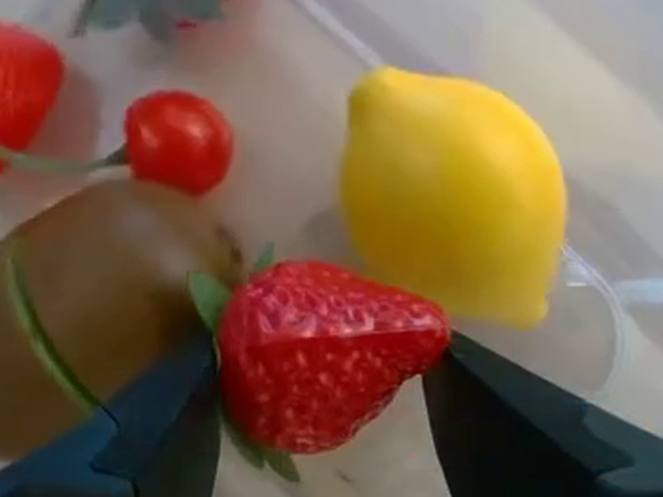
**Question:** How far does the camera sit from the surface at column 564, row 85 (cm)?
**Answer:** about 17 centimeters

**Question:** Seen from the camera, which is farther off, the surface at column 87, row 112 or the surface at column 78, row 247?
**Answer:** the surface at column 87, row 112

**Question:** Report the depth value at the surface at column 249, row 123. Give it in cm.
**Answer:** about 16 centimeters

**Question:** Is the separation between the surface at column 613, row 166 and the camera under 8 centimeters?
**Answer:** no

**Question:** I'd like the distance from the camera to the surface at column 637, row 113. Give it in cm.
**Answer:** about 17 centimeters

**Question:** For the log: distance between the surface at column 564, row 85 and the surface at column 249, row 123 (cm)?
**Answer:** about 9 centimeters

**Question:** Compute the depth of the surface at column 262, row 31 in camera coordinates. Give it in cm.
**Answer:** about 17 centimeters

